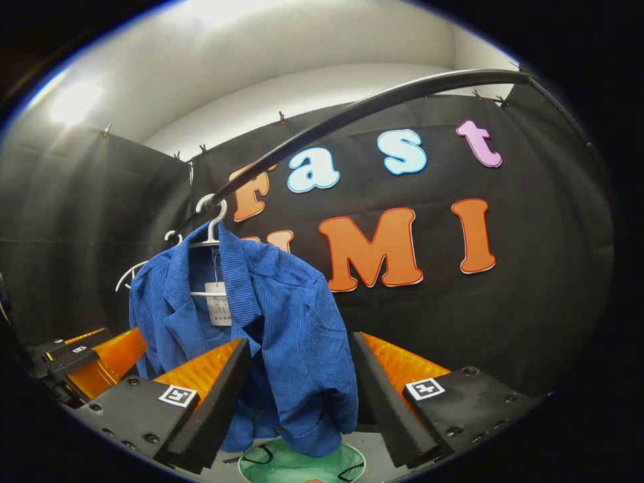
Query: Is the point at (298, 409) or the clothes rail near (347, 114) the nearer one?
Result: The clothes rail near (347, 114)
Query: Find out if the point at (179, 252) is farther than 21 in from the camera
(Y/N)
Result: N
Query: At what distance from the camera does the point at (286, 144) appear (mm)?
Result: 213 mm
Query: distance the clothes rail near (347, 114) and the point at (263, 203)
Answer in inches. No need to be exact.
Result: 34 in
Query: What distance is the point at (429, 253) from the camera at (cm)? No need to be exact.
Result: 73 cm
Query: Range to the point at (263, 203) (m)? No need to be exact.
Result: 0.99 m
